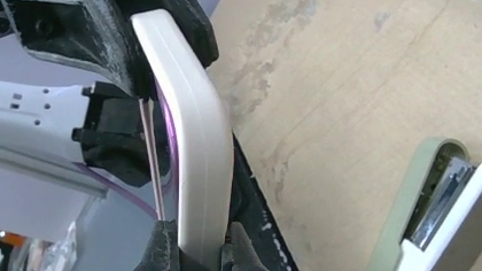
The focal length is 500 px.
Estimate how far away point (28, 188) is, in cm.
95.0
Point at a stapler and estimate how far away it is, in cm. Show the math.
Position in the image: (458, 195)
Endpoints: (390, 211), (477, 254)
Span in pixels = √((477 − 390)² + (254 − 211)²) = 97 px
Physical span ≈ 5.0 cm
Depth = focal length × physical span ÷ span in pixels = 500 × 5.0 ÷ 97 = 25.8 cm
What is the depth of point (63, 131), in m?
0.460
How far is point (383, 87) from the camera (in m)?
0.366
